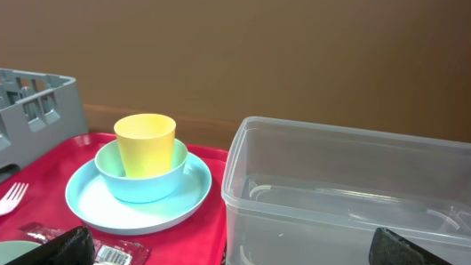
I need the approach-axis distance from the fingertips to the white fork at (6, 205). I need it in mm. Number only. 204
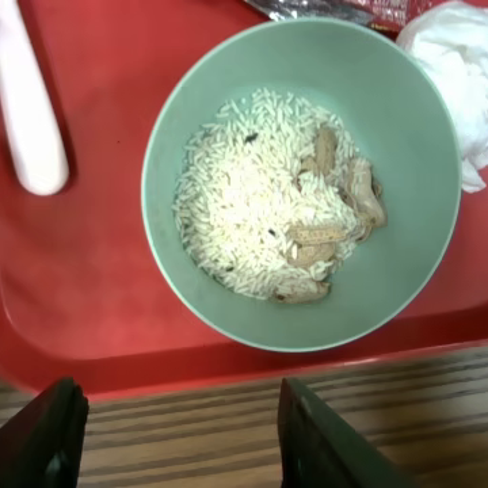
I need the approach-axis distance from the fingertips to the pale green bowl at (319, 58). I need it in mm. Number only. 114
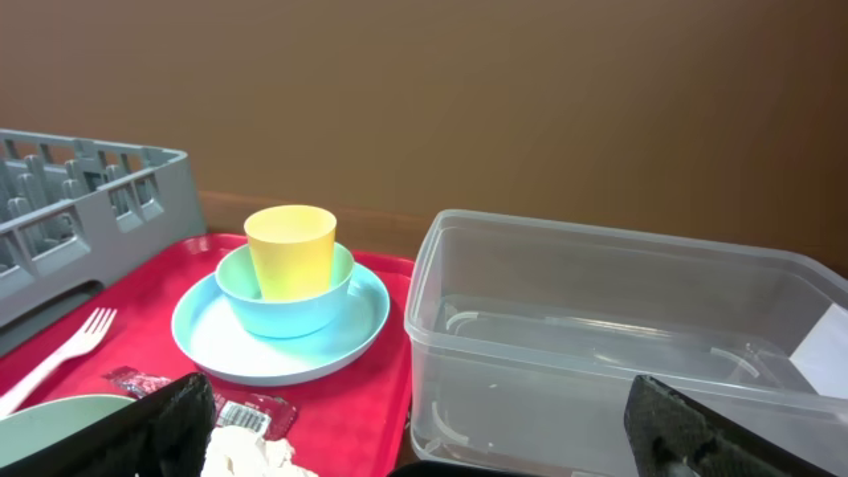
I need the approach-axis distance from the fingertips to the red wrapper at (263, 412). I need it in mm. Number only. 144
